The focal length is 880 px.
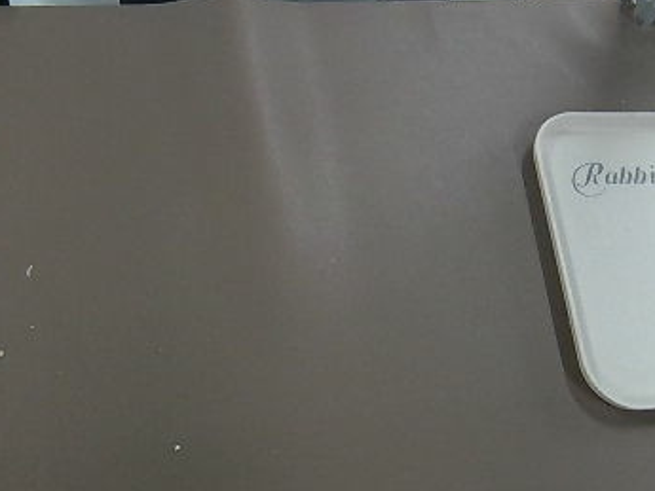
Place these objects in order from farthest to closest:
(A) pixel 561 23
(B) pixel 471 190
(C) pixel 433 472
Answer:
(A) pixel 561 23
(B) pixel 471 190
(C) pixel 433 472

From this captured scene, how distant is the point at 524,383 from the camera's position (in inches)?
22.23

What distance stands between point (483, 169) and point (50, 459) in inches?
13.66

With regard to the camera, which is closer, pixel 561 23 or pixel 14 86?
pixel 14 86

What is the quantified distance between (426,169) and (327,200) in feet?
0.250

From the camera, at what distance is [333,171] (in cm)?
60.8

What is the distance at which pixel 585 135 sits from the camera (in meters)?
0.655

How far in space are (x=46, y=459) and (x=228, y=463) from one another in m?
0.103

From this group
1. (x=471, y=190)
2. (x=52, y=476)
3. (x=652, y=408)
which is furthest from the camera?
(x=471, y=190)

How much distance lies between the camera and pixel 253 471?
0.512 meters

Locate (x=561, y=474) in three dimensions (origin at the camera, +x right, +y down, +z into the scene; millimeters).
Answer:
(145, 142, 543)

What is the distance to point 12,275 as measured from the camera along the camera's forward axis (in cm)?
53.7

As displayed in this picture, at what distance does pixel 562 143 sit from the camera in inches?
25.52

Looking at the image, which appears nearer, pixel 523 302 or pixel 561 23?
pixel 523 302

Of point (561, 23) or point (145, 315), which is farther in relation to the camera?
point (561, 23)

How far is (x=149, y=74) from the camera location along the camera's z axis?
0.616 m

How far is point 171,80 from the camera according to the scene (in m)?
0.617

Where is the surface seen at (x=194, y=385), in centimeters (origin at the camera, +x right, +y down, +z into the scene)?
(-8.0, 8.5, 52.7)

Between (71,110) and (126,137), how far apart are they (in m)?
0.041

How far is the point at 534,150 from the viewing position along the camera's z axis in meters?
0.634

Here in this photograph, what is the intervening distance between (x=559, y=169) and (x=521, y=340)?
13.7 centimetres

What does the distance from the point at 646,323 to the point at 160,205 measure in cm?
33.3

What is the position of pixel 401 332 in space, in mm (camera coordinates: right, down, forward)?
(47, 56, 566)
